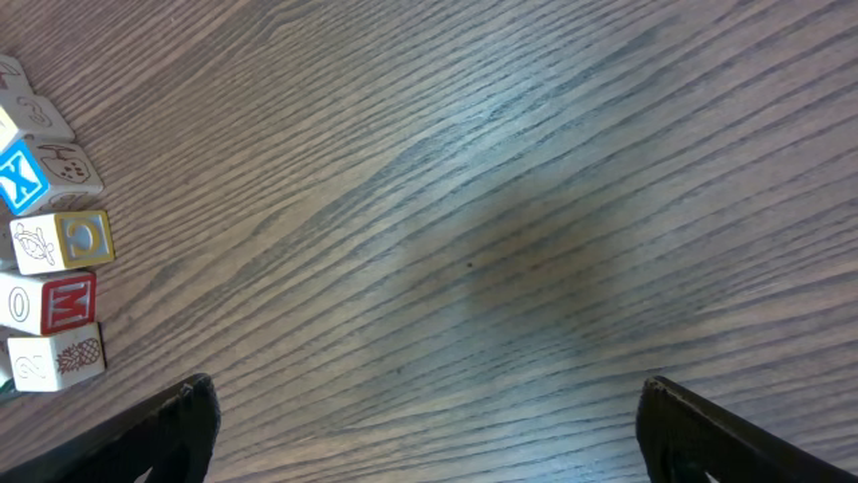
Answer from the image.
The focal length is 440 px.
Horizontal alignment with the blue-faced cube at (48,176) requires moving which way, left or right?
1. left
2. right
1
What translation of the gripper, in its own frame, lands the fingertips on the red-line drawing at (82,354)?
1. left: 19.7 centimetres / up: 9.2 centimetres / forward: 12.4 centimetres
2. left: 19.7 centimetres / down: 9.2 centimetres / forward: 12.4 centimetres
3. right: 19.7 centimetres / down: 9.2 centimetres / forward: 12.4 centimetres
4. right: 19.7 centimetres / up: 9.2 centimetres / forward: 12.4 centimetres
2
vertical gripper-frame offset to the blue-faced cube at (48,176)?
Up: 0.9 centimetres
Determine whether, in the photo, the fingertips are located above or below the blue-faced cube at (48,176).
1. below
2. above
1
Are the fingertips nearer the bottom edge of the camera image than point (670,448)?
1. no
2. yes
1
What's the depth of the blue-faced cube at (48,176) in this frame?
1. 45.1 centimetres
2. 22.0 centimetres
2
